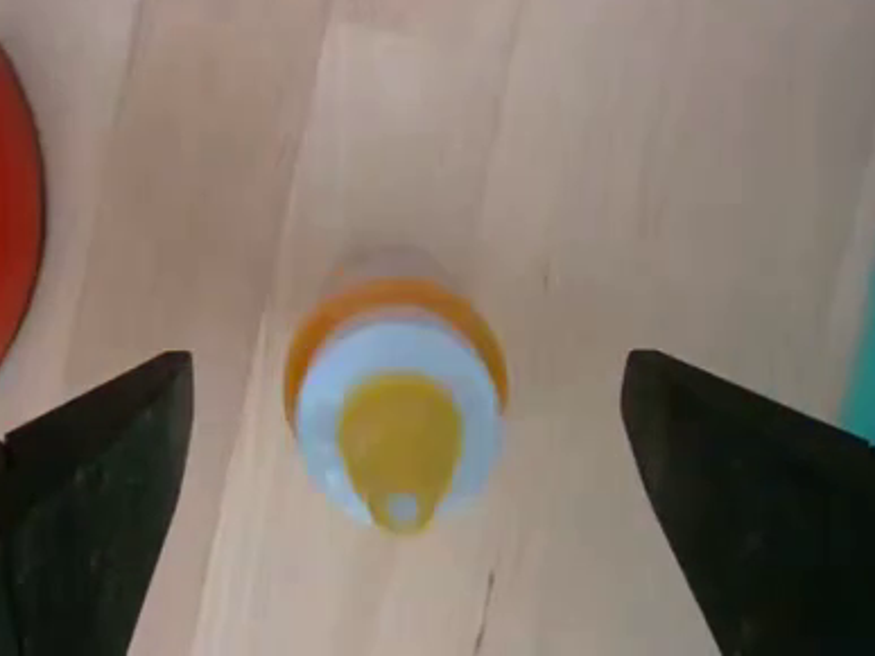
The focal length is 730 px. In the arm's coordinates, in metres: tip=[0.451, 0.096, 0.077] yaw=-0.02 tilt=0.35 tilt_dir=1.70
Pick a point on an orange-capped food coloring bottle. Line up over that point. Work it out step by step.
Orange-capped food coloring bottle: pixel (396, 406)
Going straight down, the gripper lands at: (418, 384)
Error right in the picture ~ -0.003 m
Error up in the picture ~ 0.004 m
Picture right, in the arm's axes = (cos(yaw), sin(yaw)) = (cos(-0.02), sin(-0.02)) = (1.000, -0.020)
Picture up, in the arm's axes = (-sin(yaw), cos(yaw)) = (0.020, 1.000)
Move = error right * picture right + error up * picture up = -0.003 * (1.000, -0.020) + 0.004 * (0.020, 1.000) = (-0.003, 0.004) m
Goal = tip + move = (0.451, 0.096) + (-0.003, 0.004) = (0.448, 0.100) m
Distance to move = sqrt((-0.003)**2 + 0.004**2) = 0.005 m
Lined up to begin with (within 0.02 m)? 0.005 < 0.02, so yes
